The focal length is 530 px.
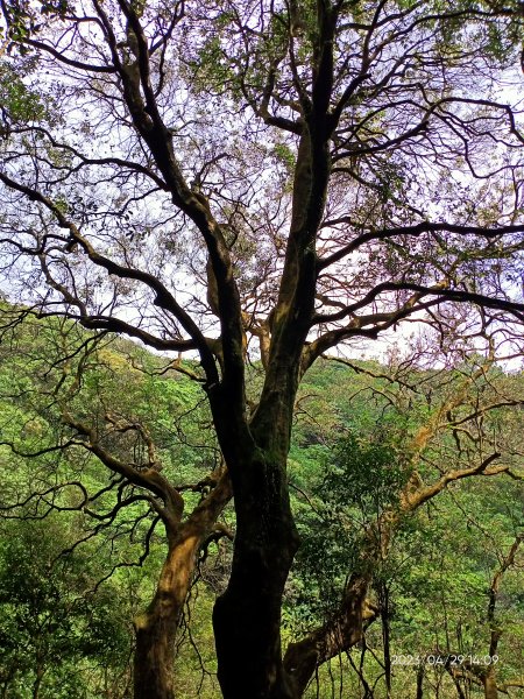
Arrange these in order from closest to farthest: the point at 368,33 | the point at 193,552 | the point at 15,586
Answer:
the point at 368,33 → the point at 193,552 → the point at 15,586

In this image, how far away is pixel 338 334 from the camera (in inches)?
202

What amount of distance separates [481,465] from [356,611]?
7.29 feet

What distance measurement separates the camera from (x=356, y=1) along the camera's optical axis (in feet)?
14.7

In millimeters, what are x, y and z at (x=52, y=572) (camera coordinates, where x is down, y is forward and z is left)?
(2842, 6730, 2664)

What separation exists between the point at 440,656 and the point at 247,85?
6268 millimetres

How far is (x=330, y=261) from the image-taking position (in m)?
4.45

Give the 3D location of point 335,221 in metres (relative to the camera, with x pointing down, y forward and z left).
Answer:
(-1.51, 6.24, -0.87)

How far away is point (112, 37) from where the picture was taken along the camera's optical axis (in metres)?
4.04

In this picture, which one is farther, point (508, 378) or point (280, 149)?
point (508, 378)

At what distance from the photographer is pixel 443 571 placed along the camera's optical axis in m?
5.93

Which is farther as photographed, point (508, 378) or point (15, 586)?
point (508, 378)

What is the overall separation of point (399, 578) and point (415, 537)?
0.40m

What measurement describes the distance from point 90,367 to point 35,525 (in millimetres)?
2212

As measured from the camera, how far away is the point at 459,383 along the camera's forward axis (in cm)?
741

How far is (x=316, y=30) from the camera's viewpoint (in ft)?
14.1

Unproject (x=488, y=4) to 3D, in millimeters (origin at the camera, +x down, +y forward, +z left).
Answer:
(-2523, 3859, -1655)

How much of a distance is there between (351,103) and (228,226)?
76.8 inches

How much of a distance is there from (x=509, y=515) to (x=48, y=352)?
25.3 feet

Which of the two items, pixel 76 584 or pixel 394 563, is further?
pixel 76 584

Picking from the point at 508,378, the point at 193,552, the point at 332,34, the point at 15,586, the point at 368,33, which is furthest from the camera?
the point at 508,378

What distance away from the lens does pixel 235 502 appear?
3467mm

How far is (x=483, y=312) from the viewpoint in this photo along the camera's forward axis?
237 inches
